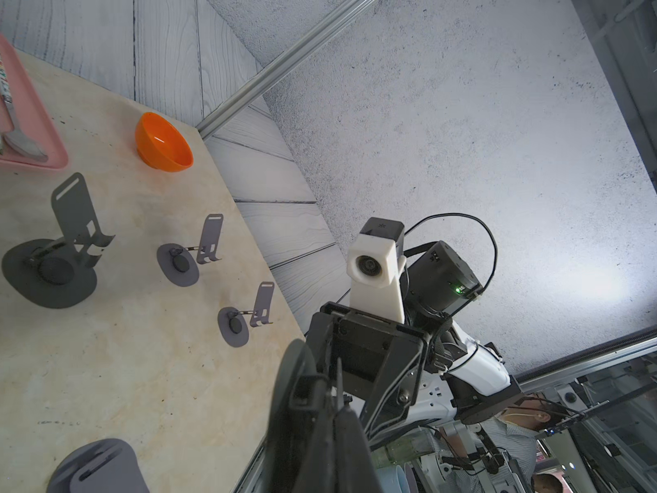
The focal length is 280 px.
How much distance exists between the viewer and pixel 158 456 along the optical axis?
0.336 metres

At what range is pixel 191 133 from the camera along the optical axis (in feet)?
2.565

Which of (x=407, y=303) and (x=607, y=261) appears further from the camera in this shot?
(x=607, y=261)

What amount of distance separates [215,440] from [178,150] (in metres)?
0.532

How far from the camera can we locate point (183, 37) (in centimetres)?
57.7

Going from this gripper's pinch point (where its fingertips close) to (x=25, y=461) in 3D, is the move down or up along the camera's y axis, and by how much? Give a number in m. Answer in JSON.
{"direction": "down", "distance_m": 0.128}

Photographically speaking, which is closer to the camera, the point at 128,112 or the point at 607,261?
the point at 128,112

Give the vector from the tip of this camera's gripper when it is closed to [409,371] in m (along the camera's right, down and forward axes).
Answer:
(0.060, 0.032, 0.108)

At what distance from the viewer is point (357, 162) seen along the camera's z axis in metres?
0.770

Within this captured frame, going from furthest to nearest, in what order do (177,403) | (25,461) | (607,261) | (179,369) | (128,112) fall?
(607,261)
(128,112)
(179,369)
(177,403)
(25,461)

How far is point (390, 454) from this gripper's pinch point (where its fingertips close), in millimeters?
893

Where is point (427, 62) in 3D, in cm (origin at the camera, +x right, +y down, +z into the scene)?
(24.3, -42.0, 70.1)

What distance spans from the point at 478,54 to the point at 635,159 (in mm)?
407

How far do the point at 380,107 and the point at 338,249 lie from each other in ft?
1.216

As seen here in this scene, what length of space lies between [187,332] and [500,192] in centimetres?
75.2

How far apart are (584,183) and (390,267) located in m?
0.729

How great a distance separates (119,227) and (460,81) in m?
0.776

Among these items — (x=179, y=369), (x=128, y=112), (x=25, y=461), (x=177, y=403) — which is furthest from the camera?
(x=128, y=112)

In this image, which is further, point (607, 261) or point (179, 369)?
point (607, 261)

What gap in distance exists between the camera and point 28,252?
32.2 centimetres

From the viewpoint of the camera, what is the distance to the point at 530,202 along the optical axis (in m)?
0.677

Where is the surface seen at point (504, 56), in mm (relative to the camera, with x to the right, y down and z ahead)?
(405, -408, 658)

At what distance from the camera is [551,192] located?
664 mm

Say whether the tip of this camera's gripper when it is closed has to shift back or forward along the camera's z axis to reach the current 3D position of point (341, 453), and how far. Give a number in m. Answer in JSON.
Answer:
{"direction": "back", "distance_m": 0.024}

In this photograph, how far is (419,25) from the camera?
0.695m

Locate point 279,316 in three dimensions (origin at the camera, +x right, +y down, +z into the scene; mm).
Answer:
(-134, 185, 760)

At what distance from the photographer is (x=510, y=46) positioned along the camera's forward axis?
65.3cm
